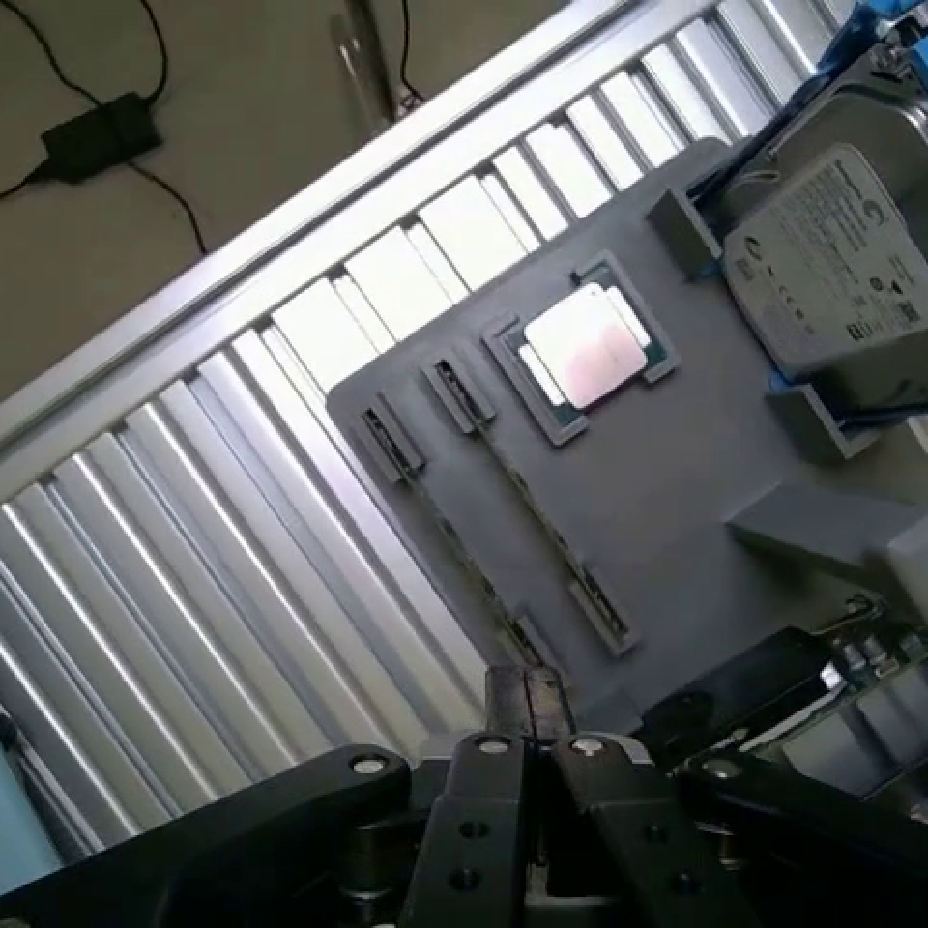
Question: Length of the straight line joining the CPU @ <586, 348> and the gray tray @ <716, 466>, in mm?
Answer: 77

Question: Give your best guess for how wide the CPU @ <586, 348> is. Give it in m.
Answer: 0.050

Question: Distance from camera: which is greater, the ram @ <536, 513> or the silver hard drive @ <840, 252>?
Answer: ram

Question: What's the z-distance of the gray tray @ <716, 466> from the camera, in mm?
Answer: 329

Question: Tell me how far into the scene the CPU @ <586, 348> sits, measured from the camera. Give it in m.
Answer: 0.315

